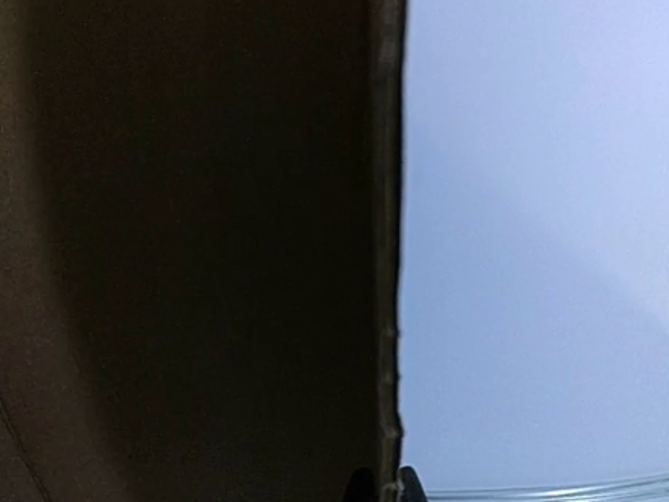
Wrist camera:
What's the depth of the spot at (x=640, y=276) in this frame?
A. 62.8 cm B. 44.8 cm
A.
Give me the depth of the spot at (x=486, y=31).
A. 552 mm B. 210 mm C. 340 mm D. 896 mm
A.
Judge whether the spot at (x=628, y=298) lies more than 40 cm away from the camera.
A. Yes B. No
A.
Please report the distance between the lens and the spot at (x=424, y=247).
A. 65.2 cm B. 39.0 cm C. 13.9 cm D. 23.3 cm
A.
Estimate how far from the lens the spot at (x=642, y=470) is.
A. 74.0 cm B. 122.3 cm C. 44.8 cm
A.
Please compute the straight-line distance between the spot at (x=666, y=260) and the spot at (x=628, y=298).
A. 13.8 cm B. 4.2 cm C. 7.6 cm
C.
